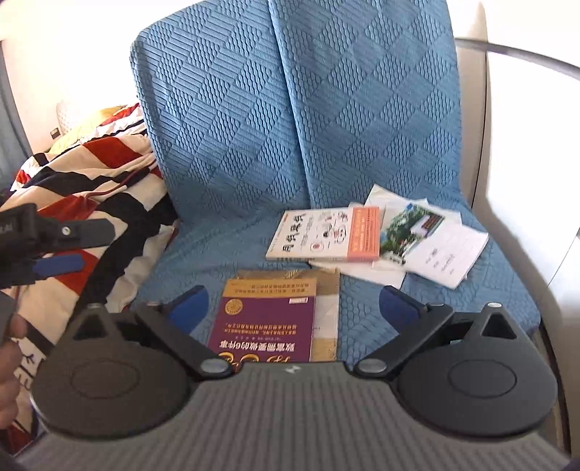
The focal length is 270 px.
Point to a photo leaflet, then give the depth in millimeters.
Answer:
(435, 246), 418 millimeters

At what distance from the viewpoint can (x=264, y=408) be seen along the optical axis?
44 millimetres

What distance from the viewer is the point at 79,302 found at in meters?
0.368

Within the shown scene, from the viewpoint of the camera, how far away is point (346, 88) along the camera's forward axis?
45.5 cm

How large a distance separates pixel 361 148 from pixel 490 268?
1.100 feet

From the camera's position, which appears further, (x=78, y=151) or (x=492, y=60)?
(x=78, y=151)

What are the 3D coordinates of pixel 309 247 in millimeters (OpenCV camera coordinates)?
(26, 38, 481)

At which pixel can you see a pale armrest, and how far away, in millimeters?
[507,181], 433 millimeters

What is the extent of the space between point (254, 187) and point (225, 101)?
7.66 inches

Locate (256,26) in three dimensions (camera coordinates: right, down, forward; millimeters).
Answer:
(-70, -363, 387)

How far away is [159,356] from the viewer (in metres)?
0.055

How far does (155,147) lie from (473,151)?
74.5 centimetres

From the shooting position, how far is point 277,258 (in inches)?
18.95

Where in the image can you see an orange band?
(364, 233)

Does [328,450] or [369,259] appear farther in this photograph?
[369,259]

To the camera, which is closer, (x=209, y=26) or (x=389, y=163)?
(x=209, y=26)

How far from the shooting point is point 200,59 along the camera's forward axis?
43.3cm

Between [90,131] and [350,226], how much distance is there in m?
1.711

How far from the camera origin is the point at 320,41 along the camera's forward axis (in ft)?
1.337

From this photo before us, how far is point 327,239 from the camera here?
484 millimetres
